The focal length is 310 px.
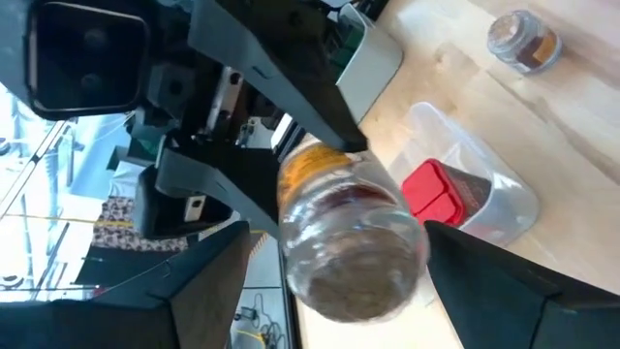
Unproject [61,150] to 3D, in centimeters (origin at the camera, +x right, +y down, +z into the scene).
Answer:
(-266.5, -28.5, 329.7)

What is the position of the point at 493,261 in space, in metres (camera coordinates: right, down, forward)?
(0.044, 0.020, 0.075)

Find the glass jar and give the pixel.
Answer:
[354,237]

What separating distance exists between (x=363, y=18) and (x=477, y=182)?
30.8 centimetres

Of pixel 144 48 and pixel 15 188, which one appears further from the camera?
pixel 15 188

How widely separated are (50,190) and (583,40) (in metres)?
4.32

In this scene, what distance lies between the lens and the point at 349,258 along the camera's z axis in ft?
0.24

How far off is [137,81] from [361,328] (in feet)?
1.34

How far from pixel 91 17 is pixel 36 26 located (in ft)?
0.06

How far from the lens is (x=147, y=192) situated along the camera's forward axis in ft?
0.55

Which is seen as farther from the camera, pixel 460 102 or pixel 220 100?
pixel 460 102

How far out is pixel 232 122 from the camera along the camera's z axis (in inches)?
6.71

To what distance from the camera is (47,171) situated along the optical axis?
329.9 centimetres

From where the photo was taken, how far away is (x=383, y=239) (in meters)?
0.07

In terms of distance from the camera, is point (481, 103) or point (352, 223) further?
point (481, 103)

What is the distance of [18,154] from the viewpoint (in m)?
3.22

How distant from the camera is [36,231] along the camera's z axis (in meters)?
3.31

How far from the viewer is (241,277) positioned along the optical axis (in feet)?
0.31
